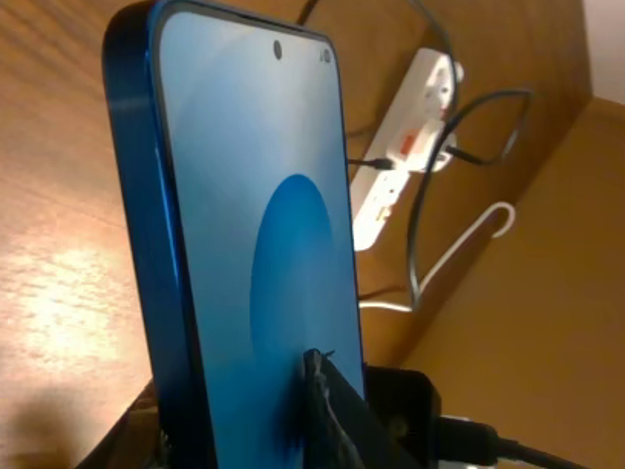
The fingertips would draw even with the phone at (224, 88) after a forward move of 1.5cm.
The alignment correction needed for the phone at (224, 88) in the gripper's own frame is 0.4cm to the left and 5.3cm up.
